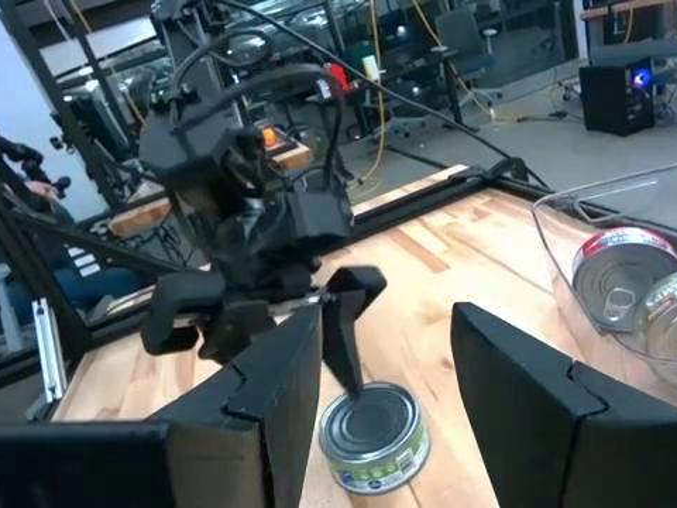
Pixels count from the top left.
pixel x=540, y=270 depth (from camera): 521 millimeters
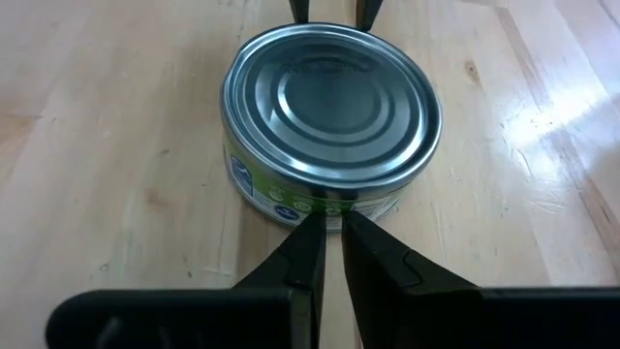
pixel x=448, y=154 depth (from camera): 167 millimeters
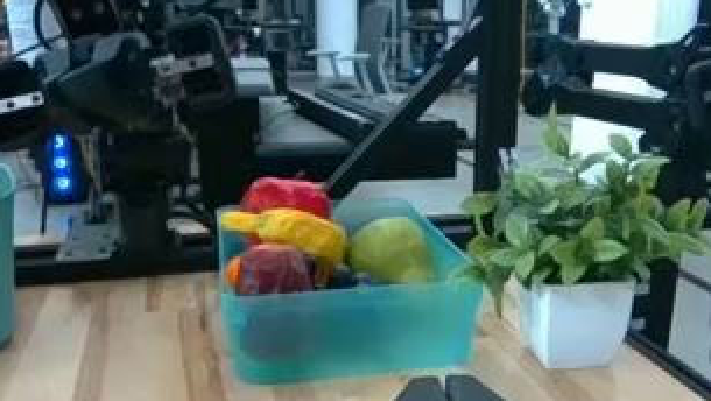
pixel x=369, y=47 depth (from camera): 4471 millimeters
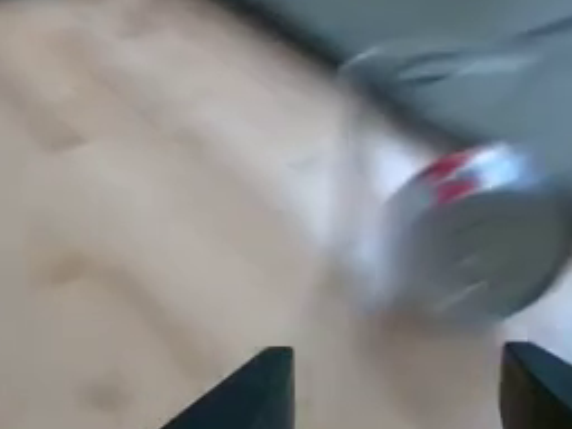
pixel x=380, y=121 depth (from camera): 504 millimeters
